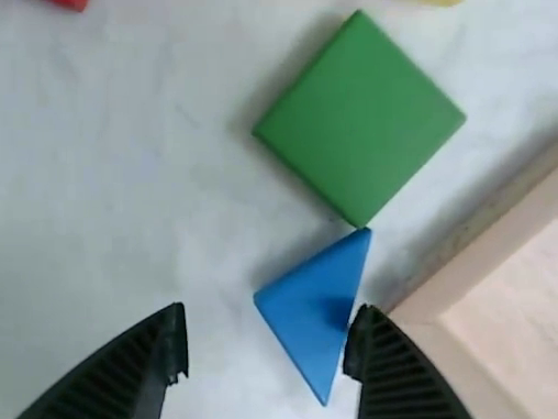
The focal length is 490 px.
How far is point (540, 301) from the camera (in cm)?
13.8
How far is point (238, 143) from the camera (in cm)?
12.5
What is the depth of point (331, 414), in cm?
14.5
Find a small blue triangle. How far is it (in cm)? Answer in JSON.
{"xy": [316, 313], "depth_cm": 13.0}
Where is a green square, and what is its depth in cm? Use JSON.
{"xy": [359, 118], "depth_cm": 11.8}
